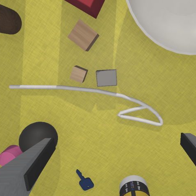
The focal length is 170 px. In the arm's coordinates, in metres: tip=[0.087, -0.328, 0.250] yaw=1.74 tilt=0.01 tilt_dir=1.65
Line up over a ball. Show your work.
Ball: pixel (36, 135)
Where the gripper would land: (115, 85)
Error right in the image ≈ -0.117 m
Error up in the image ≈ -0.060 m
Image right, in the arm's axes = (cos(yaw), sin(yaw)) = (cos(1.74), sin(1.74)) = (-0.168, 0.986)
Image up, in the arm's axes = (-sin(yaw), cos(yaw)) = (-0.986, -0.168)
Move = error right × image right + error up × image up = -0.117 × (-0.168, 0.986) + (-0.060) × (-0.986, -0.168) = (0.079, -0.105) m
New position = tip + move = (0.087, -0.328) + (0.079, -0.105) = (0.166, -0.433) m
Distance to move = √(0.079² + (-0.105)²) = 0.131 m
Lined up before moving (within 0.02 m)? 0.131 ≥ 0.02, so no
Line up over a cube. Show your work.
Cube: pixel (79, 74)
Where the gripper would land: (115, 85)
Error right in the image ≈ -0.054 m
Error up in the image ≈ 0.023 m
Image right, in the arm's axes = (cos(yaw), sin(yaw)) = (cos(1.74), sin(1.74)) = (-0.168, 0.986)
Image up, in the arm's axes = (-sin(yaw), cos(yaw)) = (-0.986, -0.168)
Move = error right × image right + error up × image up = -0.054 × (-0.168, 0.986) + 0.023 × (-0.986, -0.168) = (-0.014, -0.057) m
New position = tip + move = (0.087, -0.328) + (-0.014, -0.057) = (0.073, -0.385) m
Distance to move = √((-0.014)² + (-0.057)²) = 0.059 m
Lined up before moving (within 0.02 m)? 0.059 ≥ 0.02, so no
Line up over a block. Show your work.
Block: pixel (106, 77)
Where the gripper would land: (115, 85)
Error right in the image ≈ -0.012 m
Error up in the image ≈ 0.016 m
Image right, in the arm's axes = (cos(yaw), sin(yaw)) = (cos(1.74), sin(1.74)) = (-0.168, 0.986)
Image up, in the arm's axes = (-sin(yaw), cos(yaw)) = (-0.986, -0.168)
Move = error right × image right + error up × image up = -0.012 × (-0.168, 0.986) + 0.016 × (-0.986, -0.168) = (-0.014, -0.015) m
New position = tip + move = (0.087, -0.328) + (-0.014, -0.015) = (0.073, -0.343) m
Distance to move = √((-0.014)² + (-0.015)²) = 0.021 m
Lined up before moving (within 0.02 m)? 0.021 ≥ 0.02, so no
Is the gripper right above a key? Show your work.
Key: pixel (85, 181)
Where the gripper would land: (115, 85)
Error right in the image ≈ -0.064 m
Error up in the image ≈ -0.186 m
Image right, in the arm's axes = (cos(yaw), sin(yaw)) = (cos(1.74), sin(1.74)) = (-0.168, 0.986)
Image up, in the arm's axes = (-sin(yaw), cos(yaw)) = (-0.986, -0.168)
Move = error right × image right + error up × image up = -0.064 × (-0.168, 0.986) + (-0.186) × (-0.986, -0.168) = (0.194, -0.032) m
New position = tip + move = (0.087, -0.328) + (0.194, -0.032) = (0.281, -0.360) m
Distance to move = √(0.194² + (-0.032)²) = 0.197 m
Lined up (within 0.02 m)? 0.197 ≥ 0.02, so no
